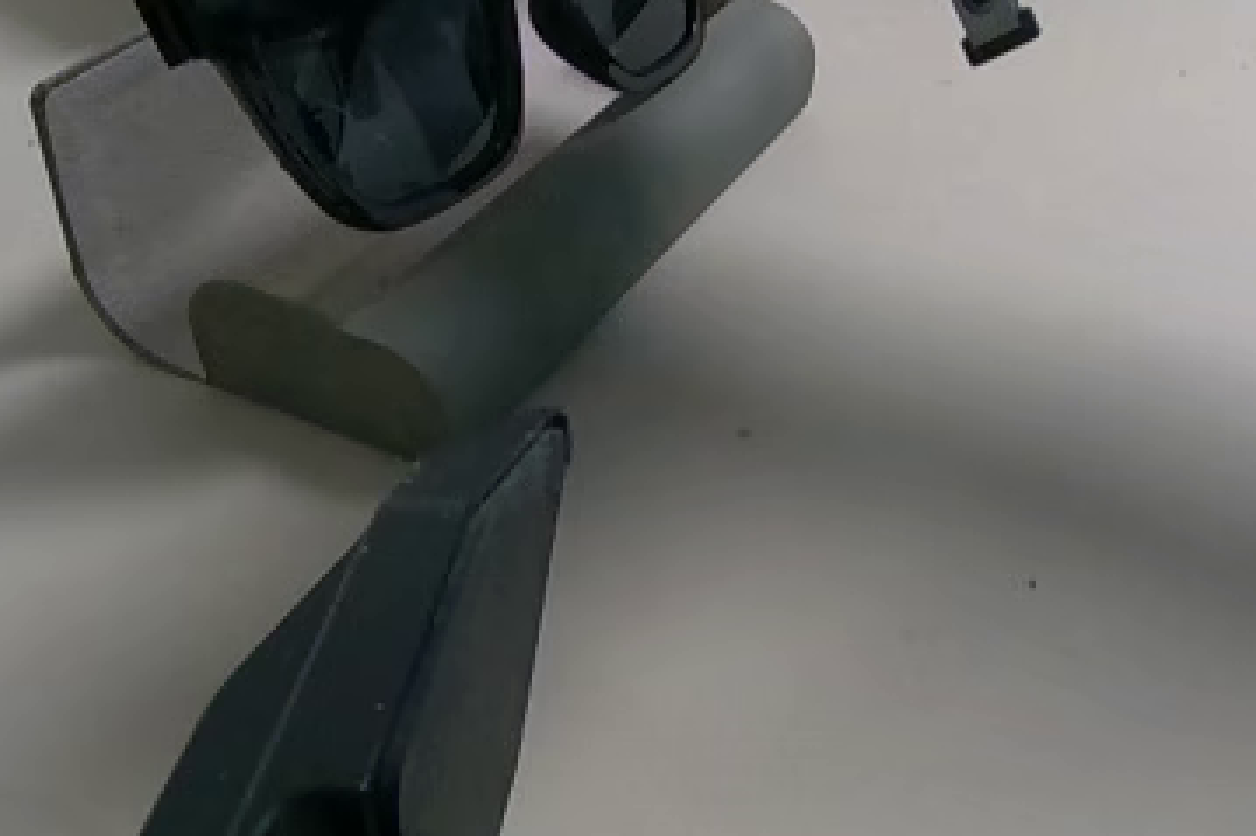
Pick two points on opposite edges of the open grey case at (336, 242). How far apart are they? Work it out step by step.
Physical span ≈ 13.3 cm
Edges: (70, 265), (704, 212)
Span in pixels = √((704 - 70)² + (265 - 212)²) = 636 px
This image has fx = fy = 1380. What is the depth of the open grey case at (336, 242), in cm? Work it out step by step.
Depth = focal length × physical span / span in pixels = 1380 × 13.3 / 636 = 28.9 cm
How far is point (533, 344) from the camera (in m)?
0.273
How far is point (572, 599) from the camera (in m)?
0.238
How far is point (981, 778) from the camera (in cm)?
21.7
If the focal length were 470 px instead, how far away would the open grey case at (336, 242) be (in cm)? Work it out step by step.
Depth = focal length × physical span / span in pixels = 470 × 13.3 / 636 = 9.8 cm
